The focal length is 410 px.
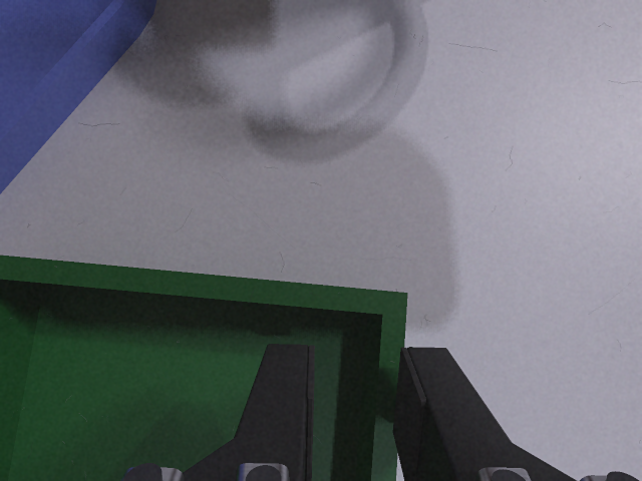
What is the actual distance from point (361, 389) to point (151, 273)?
0.070 meters

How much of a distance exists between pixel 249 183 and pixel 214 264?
29 mm

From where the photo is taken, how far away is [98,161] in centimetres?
13.7

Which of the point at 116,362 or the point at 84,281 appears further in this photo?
the point at 116,362

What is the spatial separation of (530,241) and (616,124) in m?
0.052

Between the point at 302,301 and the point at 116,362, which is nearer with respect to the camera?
the point at 302,301

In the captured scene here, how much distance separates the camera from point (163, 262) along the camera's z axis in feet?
0.437

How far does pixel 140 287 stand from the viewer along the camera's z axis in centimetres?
10.1

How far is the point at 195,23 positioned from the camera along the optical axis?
14.5 cm

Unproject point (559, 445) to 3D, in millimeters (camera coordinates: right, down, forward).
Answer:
(74, 63, 127)

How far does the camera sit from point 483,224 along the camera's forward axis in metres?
0.137

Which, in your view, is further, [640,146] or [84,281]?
[640,146]

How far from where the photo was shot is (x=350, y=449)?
0.123m

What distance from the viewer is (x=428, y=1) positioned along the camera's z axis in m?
0.147

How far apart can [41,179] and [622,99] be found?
200 mm

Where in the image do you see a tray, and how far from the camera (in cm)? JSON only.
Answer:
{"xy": [183, 368], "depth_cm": 12.6}

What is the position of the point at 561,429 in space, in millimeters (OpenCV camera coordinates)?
(75, 59, 128)

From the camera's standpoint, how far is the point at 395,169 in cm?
13.9
